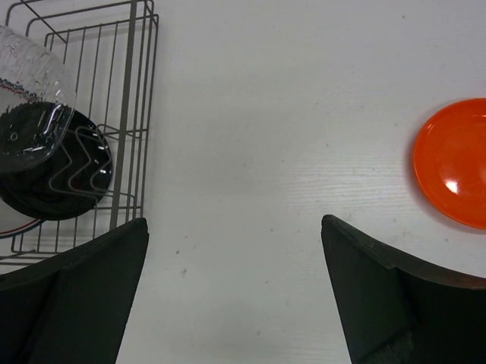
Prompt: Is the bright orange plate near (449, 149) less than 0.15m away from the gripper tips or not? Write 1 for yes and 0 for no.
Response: 0

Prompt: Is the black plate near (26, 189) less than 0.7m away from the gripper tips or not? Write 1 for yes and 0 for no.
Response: 1

